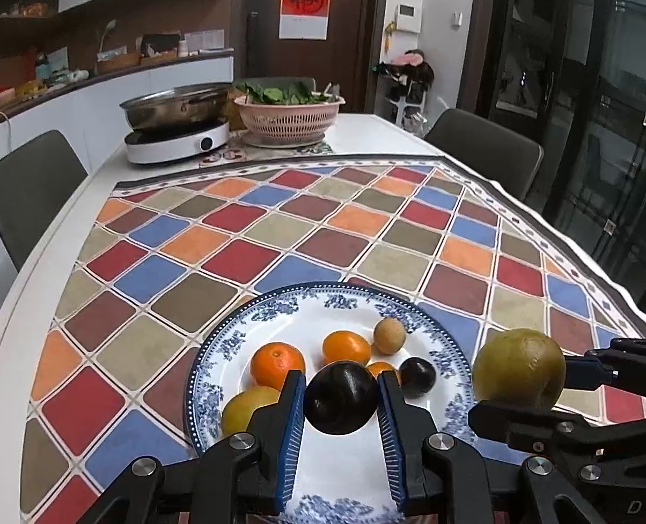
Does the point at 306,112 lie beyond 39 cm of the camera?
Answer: yes
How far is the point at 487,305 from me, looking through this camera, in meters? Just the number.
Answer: 0.317
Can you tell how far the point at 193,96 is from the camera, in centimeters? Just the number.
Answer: 54.4
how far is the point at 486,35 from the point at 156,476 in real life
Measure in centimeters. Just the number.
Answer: 212.1
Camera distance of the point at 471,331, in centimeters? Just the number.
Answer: 28.6
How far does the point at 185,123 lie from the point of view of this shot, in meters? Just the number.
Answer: 0.600
